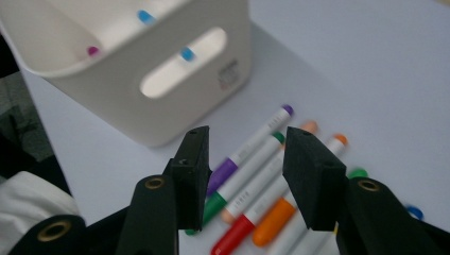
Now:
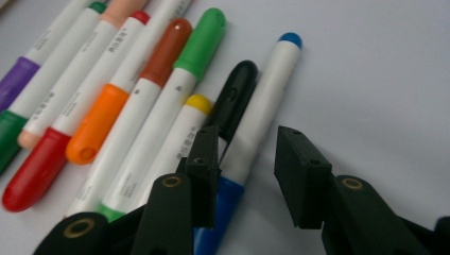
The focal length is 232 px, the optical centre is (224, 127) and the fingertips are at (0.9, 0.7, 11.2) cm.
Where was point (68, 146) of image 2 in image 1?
[253, 233]
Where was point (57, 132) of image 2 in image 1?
[247, 220]
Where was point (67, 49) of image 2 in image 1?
[257, 162]
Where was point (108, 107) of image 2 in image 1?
[281, 215]
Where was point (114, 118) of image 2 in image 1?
[283, 223]
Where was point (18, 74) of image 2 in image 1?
[224, 169]
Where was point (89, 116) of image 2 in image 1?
[269, 217]
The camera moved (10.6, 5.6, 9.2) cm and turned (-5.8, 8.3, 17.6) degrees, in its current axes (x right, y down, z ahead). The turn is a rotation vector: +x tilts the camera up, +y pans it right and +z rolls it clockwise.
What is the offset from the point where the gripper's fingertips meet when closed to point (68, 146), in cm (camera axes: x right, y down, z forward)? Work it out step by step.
In image 1: (253, 233)
Lens distortion: small
With the camera's turn undone = (253, 233) rotated by (5.8, -8.3, -17.6) degrees = (245, 197)
Disparity in x = 245 - 68 = 177 px
Pixels from centre = 245 - 224 = 21 px
Depth = (focal length * move right - pixels from centre * move ahead) / disparity = (232 * 10.6 - 21 * 9.2) / 177 = (2459.2 - 193.2) / 177 = 2266 / 177 = 12.8 cm
Right of the camera = (x - centre x) * depth / focal length = (68 - 224) * 12.8 / 232 = -8.6 cm
Down from the camera = (y - centre y) * depth / focal length = (146 - 127) * 12.8 / 232 = 1.0 cm
Offset = (right, down, depth) - fingertips = (-8.6, 1.0, 12.8) - (0.9, 0.7, 11.2) = (-9.5, 0.3, 1.6) cm
If I closed now, would that point be between the fingertips? no
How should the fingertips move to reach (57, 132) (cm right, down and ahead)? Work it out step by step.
In image 1: (247, 220)
Lens distortion: small
With the camera's turn undone = (247, 220) rotated by (5.8, -8.3, -17.6) degrees = (236, 187)
Disparity in x = 236 - 57 = 179 px
Pixels from centre = 236 - 224 = 12 px
Depth = (focal length * move right - pixels from centre * move ahead) / disparity = (232 * 10.6 - 12 * 9.2) / 179 = (2459.2 - 110.4) / 179 = 2348.8 / 179 = 13.1 cm
Right of the camera ~ -9.6 cm
Down from the camera ~ 0.3 cm
Offset = (right, down, depth) - fingertips = (-9.6, 0.3, 13.1) - (0.9, 0.7, 11.2) = (-10.5, -0.4, 1.9) cm
If I closed now, would that point be between the fingertips? no
